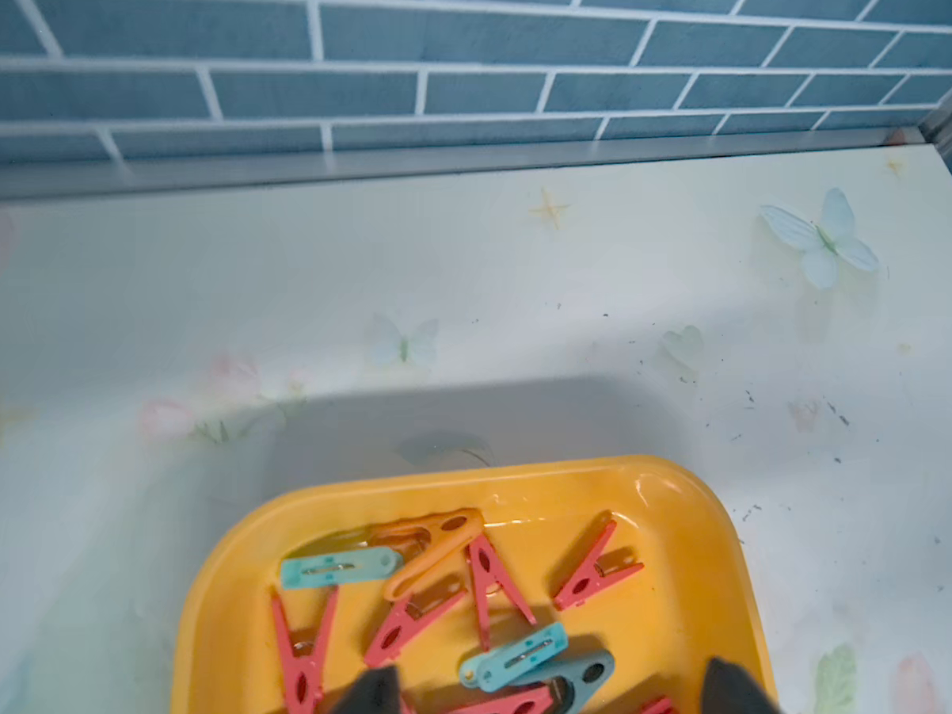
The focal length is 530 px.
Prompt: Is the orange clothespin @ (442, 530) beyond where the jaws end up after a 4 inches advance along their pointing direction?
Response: yes

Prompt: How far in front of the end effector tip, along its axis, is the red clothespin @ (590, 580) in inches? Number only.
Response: 6.0

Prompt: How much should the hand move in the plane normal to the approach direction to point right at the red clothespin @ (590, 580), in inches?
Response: 0.9 right, then 5.6 down

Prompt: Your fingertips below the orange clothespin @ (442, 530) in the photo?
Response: yes

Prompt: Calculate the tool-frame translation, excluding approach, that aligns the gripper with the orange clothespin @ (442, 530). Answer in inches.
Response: 2.2 left, then 4.1 down

